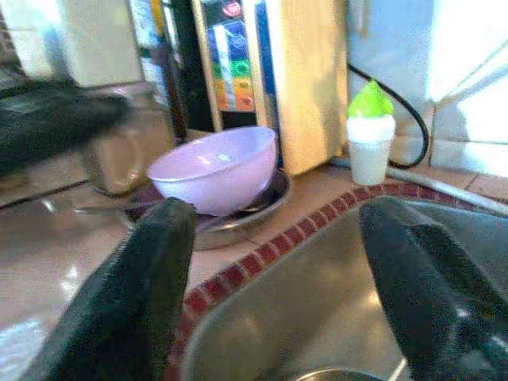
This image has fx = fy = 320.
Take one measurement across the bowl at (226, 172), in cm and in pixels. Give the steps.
Actual span ≈ 12.1 cm
Edges: (161, 193), (275, 157)
Span in the image = sqrt((275 - 161)^2 + (193 - 157)^2) = 120 px
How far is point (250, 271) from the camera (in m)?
0.27
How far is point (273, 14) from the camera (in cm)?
31.8
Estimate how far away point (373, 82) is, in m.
0.35
